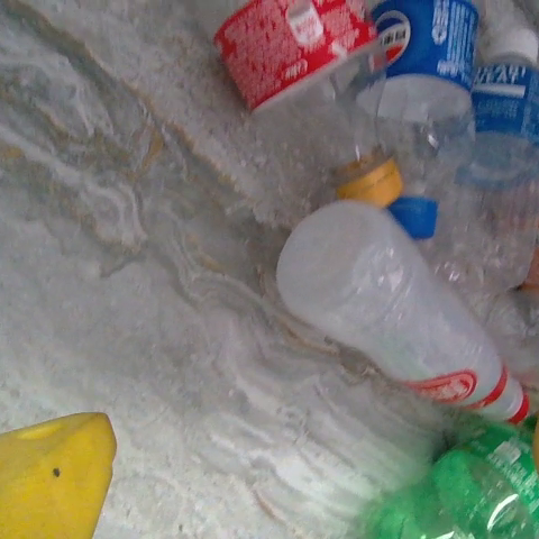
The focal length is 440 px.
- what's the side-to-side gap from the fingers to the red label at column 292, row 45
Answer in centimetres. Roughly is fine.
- left 1 cm
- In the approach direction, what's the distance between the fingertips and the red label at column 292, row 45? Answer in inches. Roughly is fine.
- 4 in
